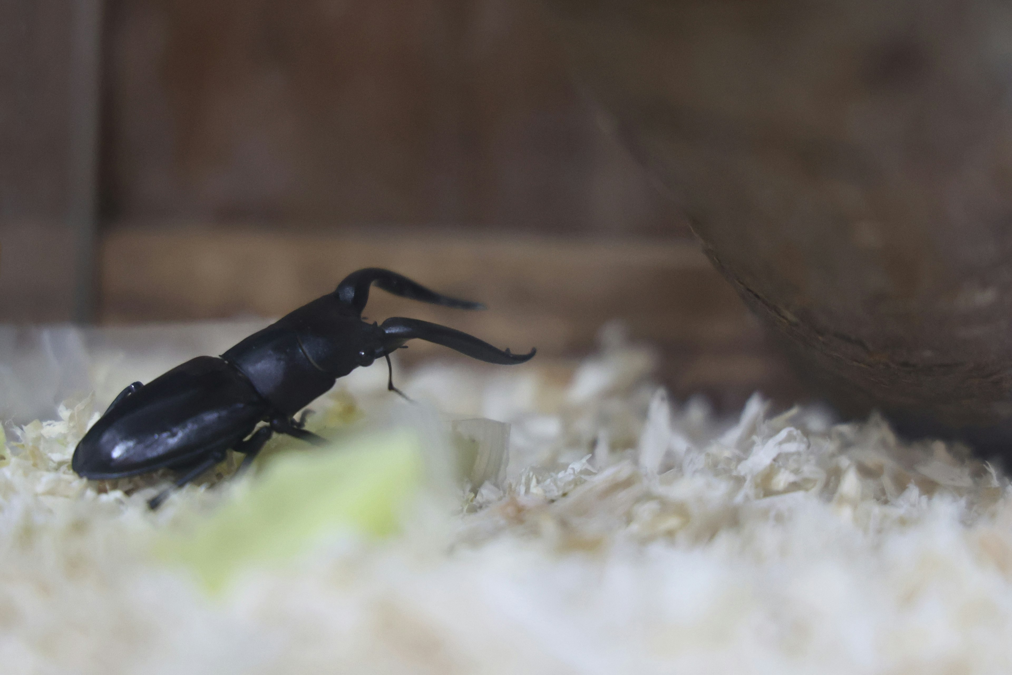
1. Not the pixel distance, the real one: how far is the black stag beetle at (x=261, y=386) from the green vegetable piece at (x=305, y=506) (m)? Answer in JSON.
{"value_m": 0.035}
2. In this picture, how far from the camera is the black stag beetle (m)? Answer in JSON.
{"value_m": 0.142}
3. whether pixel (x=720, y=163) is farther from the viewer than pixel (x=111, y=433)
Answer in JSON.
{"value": false}
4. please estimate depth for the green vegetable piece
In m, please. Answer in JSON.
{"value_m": 0.112}
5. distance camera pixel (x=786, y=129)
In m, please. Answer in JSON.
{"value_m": 0.105}
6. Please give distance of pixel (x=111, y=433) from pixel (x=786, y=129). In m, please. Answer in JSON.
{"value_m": 0.096}
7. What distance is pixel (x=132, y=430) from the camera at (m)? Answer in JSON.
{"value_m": 0.133}
